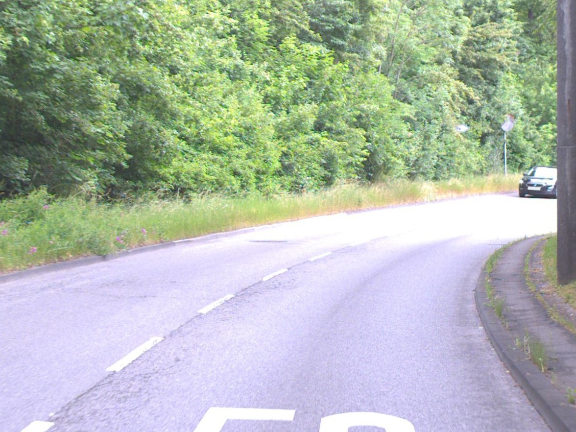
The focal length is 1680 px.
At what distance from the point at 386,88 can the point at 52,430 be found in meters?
51.7

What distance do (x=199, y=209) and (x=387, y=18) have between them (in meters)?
21.5

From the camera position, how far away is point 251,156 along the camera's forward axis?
1833 inches

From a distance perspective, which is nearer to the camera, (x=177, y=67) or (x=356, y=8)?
(x=177, y=67)

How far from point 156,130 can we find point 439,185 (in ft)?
104

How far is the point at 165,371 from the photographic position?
570 inches

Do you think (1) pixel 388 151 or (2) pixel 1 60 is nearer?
(2) pixel 1 60

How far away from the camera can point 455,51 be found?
234 ft

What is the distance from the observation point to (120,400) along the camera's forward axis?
40.9 feet

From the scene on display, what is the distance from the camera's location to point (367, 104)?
57.3 metres

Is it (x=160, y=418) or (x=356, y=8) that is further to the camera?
(x=356, y=8)

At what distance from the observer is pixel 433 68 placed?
76920mm

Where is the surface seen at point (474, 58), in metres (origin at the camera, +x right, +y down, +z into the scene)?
(8.71, -7.32, 78.45)

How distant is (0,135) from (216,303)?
7321mm

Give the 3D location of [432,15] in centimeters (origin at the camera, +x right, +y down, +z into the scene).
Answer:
(666, -919, 7759)

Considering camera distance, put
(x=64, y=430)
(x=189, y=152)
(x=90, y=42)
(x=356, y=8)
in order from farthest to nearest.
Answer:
(x=356, y=8), (x=189, y=152), (x=90, y=42), (x=64, y=430)

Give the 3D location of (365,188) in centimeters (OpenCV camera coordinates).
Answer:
(263, -94, 5698)

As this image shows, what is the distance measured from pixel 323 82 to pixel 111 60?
77.1 feet

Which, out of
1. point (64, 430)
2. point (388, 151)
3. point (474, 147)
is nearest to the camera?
point (64, 430)

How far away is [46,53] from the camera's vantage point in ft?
91.8

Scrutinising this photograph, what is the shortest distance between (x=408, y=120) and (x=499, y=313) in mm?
44007

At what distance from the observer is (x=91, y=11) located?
33.0 m

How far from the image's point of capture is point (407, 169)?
65984 millimetres
